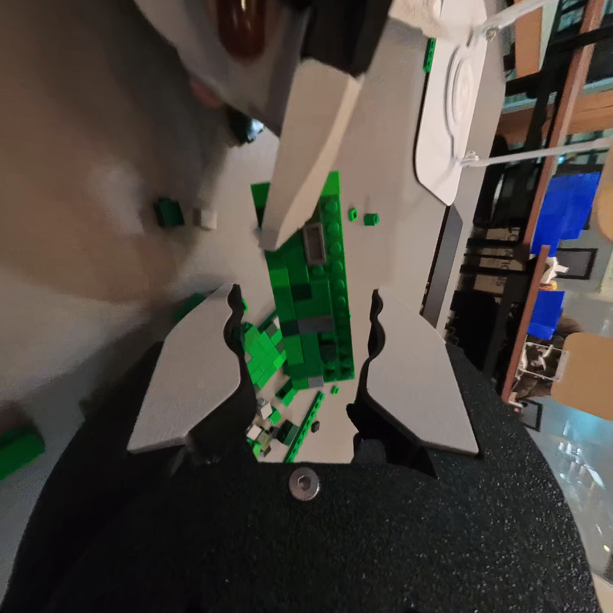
Depth check: is the point at (x=257, y=244) in front of the point at (x=503, y=168) from the camera's point of view?
yes
Depth check: is the point at (x=591, y=319) in front of the point at (x=235, y=325) from the camera's point of view?
no
Depth check: is the point at (x=194, y=102) in front of the point at (x=182, y=413) from the camera's point of view?
no
Depth reading at the point at (x=589, y=129) (centimetres)? Roughly is fine. Tell me briefly.
188 centimetres from the camera.
Between the point at (x=235, y=325) and the point at (x=182, y=413), what's the distance (centimetres)? Roughly is fine. Tell me briefly.
Just about 4 centimetres.
